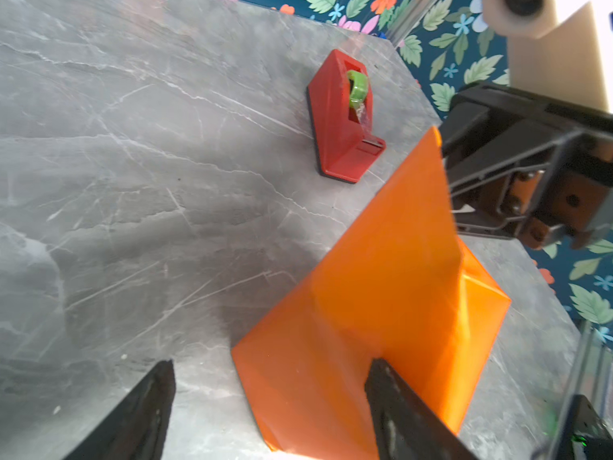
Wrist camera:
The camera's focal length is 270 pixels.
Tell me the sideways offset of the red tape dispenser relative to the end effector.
8.8 cm right
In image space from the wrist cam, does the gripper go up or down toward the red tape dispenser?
Up
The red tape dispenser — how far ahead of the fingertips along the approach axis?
28.8 cm
